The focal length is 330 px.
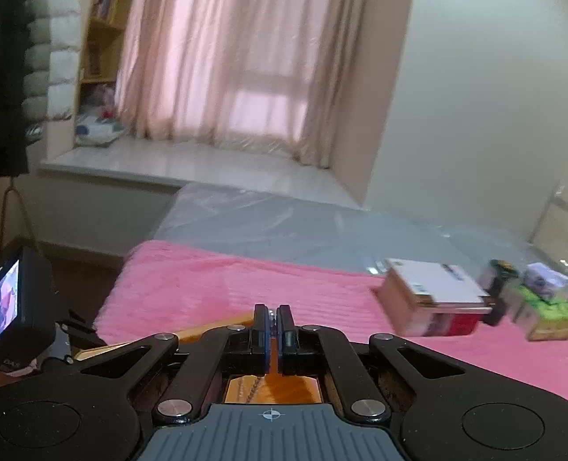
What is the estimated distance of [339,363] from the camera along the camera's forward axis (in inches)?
2.91

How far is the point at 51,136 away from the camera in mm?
1177

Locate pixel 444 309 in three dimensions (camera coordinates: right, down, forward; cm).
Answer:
(33.6, 16.5, 61.8)

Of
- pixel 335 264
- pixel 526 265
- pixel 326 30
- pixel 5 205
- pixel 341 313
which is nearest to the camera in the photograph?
pixel 341 313

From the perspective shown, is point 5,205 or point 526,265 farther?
point 526,265

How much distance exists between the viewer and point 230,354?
8.7cm

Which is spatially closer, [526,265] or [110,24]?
[526,265]

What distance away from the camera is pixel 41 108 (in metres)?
0.601

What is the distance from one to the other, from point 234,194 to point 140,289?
0.686 meters

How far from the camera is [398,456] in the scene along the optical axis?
43 mm

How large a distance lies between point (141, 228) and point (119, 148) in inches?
20.55

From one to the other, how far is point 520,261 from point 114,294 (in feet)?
5.153

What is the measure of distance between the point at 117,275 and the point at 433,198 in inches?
59.94

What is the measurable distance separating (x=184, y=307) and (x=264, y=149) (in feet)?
5.276

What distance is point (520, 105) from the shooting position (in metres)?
1.259

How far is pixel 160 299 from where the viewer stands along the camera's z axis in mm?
561

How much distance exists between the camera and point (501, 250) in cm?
129.1

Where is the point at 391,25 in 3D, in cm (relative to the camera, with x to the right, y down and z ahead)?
(51.4, -96.1, 127.2)

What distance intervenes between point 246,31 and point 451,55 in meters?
1.193

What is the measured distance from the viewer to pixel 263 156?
1998 millimetres

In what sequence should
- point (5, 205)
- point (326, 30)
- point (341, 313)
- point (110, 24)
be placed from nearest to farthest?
point (341, 313), point (5, 205), point (110, 24), point (326, 30)

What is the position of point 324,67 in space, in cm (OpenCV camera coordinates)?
(25.4, -98.6, 181.8)

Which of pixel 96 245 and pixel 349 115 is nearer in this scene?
pixel 96 245
